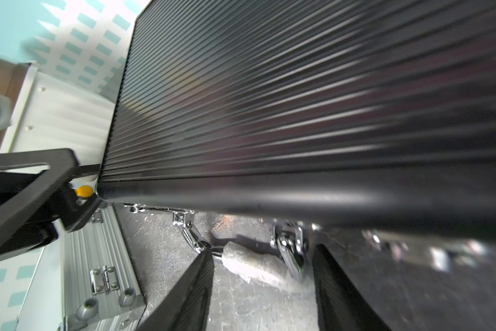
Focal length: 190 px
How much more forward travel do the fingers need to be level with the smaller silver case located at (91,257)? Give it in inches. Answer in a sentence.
Projected onto the approach axis, the distance from the fingertips to the smaller silver case located at (91,257) comes to 3.3 in.
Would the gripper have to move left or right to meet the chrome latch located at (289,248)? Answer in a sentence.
Relative to the end effector, the chrome latch located at (289,248) falls on the right.
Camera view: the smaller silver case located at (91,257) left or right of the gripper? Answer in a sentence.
With the gripper as reference, the smaller silver case located at (91,257) sits to the left.
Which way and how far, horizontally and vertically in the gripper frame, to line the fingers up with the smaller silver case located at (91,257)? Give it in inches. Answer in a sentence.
In gripper coordinates, pointing the fingers straight at the smaller silver case located at (91,257) calls for a shift of 7.8 in to the left and 4.2 in down.
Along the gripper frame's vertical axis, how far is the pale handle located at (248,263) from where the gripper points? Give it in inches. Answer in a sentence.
For the arm to point straight at the pale handle located at (248,263), its up/down shift in the gripper frame is 1.1 in down.
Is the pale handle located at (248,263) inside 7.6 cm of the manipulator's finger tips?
Yes.
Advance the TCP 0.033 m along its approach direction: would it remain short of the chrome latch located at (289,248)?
No.
